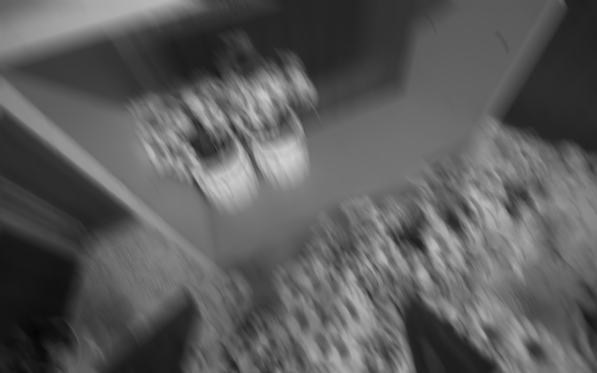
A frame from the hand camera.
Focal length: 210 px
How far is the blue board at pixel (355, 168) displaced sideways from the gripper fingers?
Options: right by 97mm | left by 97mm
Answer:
right by 97mm
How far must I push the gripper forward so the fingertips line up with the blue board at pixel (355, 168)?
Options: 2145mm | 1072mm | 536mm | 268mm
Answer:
268mm
